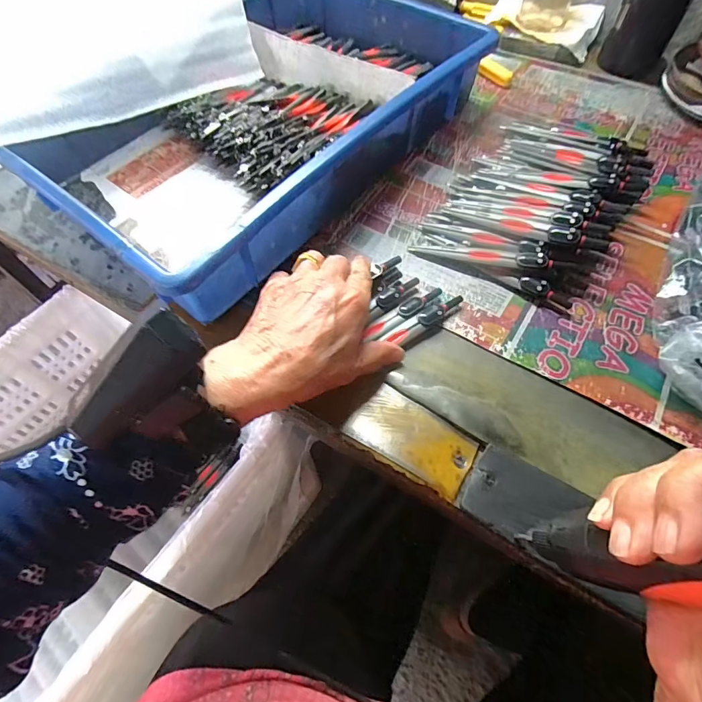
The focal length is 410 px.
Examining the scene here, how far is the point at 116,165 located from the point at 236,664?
48.9 centimetres

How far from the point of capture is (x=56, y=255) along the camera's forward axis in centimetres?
37.1

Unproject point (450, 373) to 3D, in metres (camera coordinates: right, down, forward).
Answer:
(0.073, 0.016, 0.310)

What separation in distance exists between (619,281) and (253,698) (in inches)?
16.64

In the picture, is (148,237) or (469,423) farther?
(148,237)

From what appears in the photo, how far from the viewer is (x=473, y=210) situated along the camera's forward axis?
36.6 centimetres

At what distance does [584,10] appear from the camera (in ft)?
1.693

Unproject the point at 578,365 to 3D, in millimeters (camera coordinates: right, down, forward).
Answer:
(170, 10, 316)

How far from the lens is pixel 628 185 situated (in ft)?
1.221

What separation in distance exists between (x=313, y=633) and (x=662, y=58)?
0.703 metres

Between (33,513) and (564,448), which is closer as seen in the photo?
(33,513)

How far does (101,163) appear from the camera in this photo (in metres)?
0.430

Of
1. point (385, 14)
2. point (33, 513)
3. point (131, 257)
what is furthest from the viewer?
point (385, 14)

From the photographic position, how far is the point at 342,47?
1.647 feet

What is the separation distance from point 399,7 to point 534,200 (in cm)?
29.3

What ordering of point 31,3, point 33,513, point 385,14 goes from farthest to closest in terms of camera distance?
point 31,3 > point 385,14 > point 33,513

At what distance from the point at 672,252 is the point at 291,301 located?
32.8 centimetres

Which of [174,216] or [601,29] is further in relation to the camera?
[601,29]

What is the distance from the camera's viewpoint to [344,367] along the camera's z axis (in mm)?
260

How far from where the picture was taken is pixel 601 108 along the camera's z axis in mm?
471

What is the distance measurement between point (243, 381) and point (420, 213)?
26.1cm

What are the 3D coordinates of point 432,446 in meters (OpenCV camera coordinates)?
(0.055, 0.065, 0.285)

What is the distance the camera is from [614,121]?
0.461 metres
